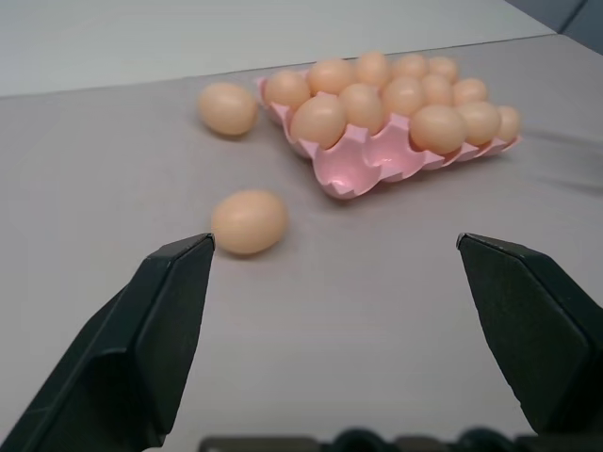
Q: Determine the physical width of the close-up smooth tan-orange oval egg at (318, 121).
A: about 1.5 in
